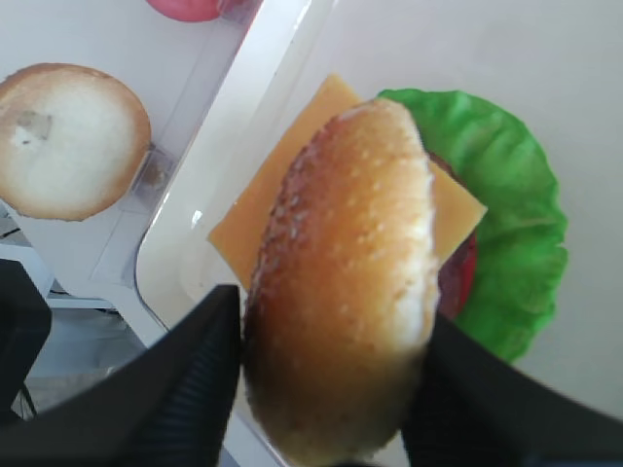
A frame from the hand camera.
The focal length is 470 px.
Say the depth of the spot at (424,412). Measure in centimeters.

I'd say 9 centimeters.

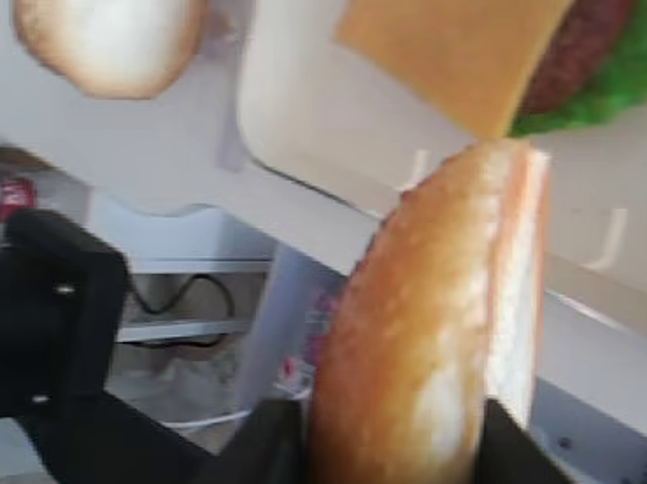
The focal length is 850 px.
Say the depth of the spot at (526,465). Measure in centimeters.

I'd say 9 centimeters.

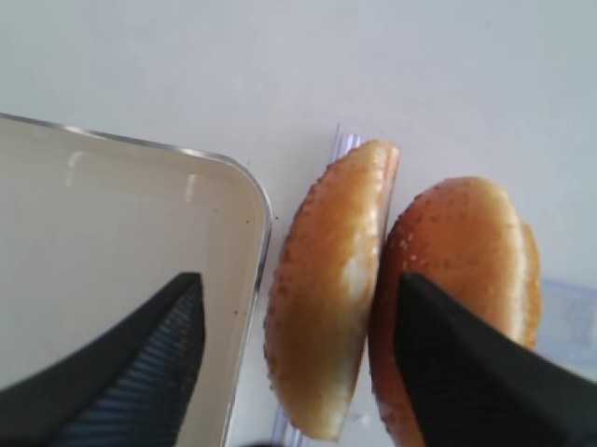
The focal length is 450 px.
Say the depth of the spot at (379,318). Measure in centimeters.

I'd say 14 centimeters.

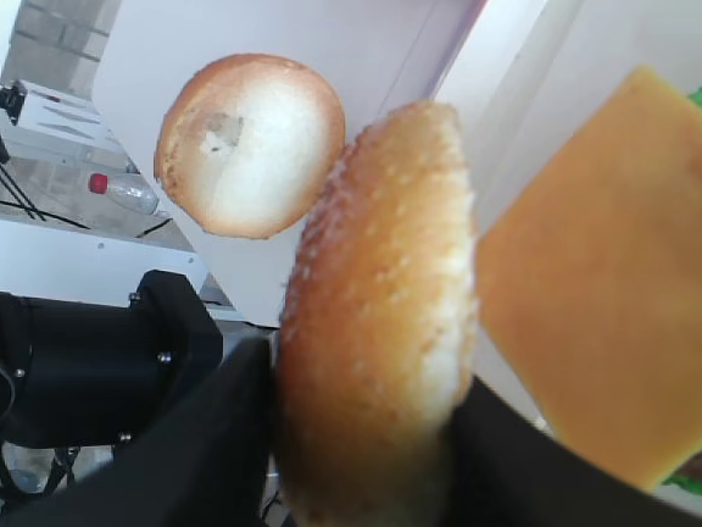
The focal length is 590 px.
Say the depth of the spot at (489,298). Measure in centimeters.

I'd say 19 centimeters.

